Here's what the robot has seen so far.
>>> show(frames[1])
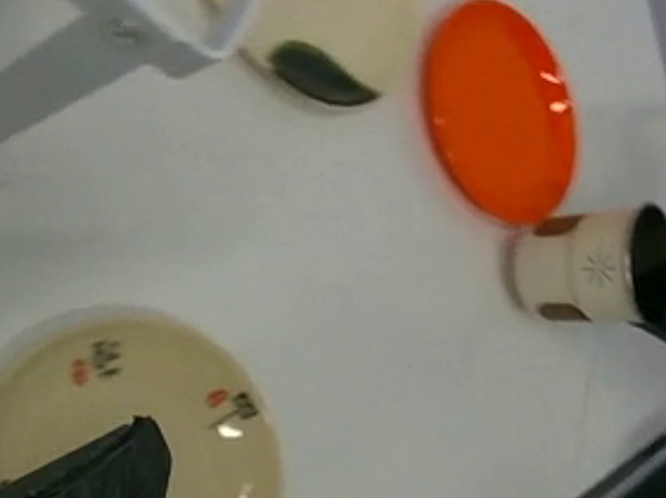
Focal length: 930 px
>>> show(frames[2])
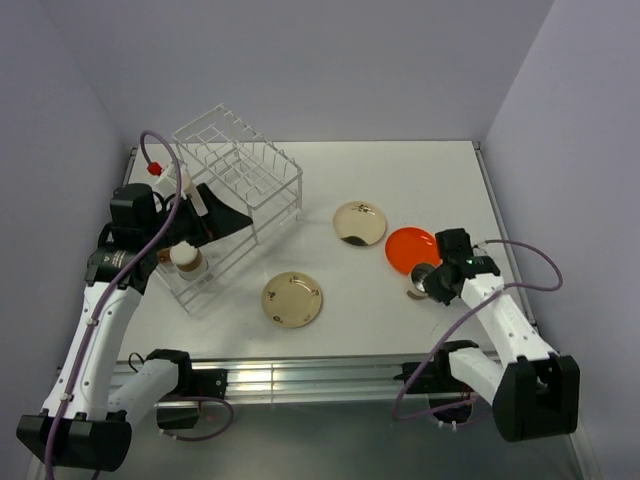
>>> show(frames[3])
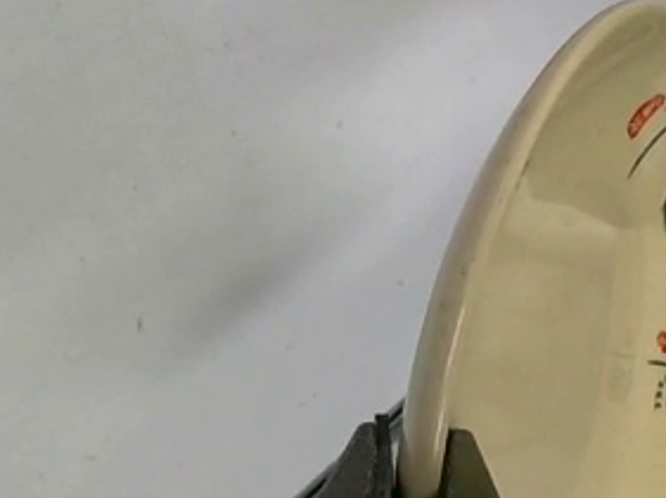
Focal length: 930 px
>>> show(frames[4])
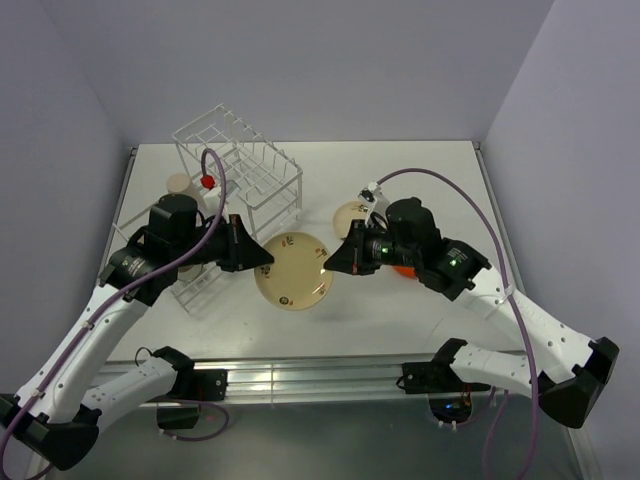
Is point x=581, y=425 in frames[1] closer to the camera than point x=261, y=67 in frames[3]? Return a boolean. False
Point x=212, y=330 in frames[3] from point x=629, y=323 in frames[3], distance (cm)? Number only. 24.7
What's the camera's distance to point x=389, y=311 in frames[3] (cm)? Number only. 48.8
